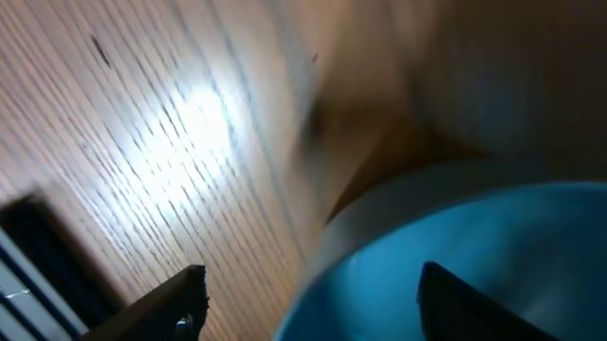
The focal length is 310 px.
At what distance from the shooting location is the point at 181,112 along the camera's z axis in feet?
0.45

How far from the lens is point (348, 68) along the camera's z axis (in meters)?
0.13

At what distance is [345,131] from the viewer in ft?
0.46

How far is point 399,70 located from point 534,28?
5.5 centimetres

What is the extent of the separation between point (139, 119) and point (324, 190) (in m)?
0.09

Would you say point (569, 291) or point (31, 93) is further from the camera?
point (569, 291)

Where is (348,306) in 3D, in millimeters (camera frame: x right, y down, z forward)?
(25, 78, 176)

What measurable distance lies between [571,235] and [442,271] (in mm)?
124

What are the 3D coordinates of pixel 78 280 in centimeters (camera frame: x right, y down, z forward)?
(-12.7, 6.2, 17.1)

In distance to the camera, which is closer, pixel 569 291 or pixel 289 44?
pixel 289 44

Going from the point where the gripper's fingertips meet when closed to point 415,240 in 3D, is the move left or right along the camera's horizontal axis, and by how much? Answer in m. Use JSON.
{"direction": "right", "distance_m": 0.058}

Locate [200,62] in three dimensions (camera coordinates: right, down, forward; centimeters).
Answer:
(-4.4, -4.6, 13.0)

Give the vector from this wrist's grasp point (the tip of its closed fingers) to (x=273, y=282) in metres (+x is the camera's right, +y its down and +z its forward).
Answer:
(-0.017, 0.029, 0.078)

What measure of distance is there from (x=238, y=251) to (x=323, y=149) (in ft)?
0.24

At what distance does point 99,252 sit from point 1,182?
5.7 centimetres

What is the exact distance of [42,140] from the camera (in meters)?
0.14

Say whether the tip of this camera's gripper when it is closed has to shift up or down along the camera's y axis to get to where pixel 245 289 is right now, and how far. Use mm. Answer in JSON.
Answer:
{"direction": "down", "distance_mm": 34}

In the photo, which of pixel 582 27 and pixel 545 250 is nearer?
pixel 582 27

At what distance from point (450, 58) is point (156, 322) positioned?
13.7cm

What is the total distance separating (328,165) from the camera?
147 millimetres

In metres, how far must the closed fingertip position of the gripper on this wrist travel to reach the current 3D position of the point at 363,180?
0.07

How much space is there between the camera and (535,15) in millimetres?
122

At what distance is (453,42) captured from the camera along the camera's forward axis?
0.412 ft

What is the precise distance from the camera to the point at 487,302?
66 mm

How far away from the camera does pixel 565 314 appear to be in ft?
0.57
